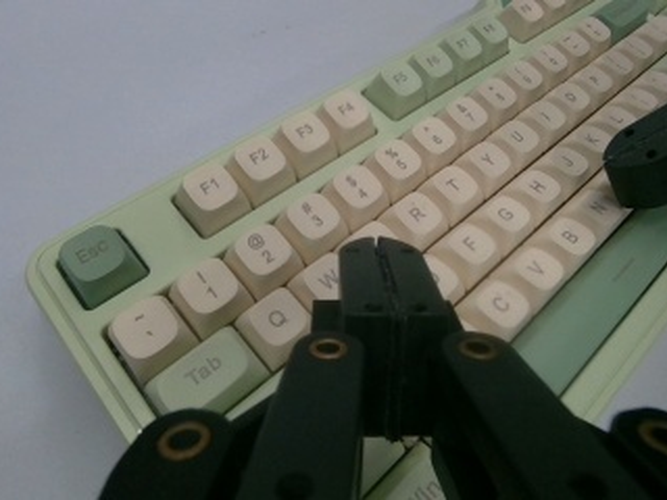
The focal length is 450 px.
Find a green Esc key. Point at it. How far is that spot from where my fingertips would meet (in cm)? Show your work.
Where the fingertips would meet: pixel (366, 280), depth ≈ 11.4 cm
Green Esc key: pixel (99, 261), depth ≈ 12.3 cm
Forward = object depth − fingertip depth = 12.3 − 11.4 = 0.9 cm
Right of the fingertips ≈ -7.2 cm
Down from the fingertips ≈ -0.4 cm
Total distance = √(forward² + right² + down²) = √(0.9² + (-7.2)² + (-0.4)²) = 7.3 cm
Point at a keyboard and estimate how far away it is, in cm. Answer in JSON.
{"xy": [442, 155], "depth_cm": 15.9}
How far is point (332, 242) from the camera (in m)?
0.140
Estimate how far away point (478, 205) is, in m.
0.158
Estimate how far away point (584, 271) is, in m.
0.145
